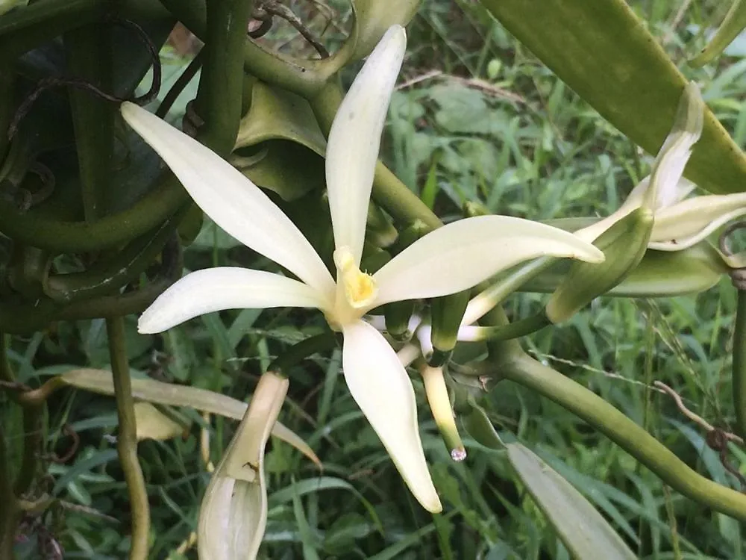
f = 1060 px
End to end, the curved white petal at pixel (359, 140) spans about 5.0 centimetres.
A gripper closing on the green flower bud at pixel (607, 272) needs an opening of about 1.0 centimetres.
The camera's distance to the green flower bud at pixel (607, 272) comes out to 23.9 centimetres.
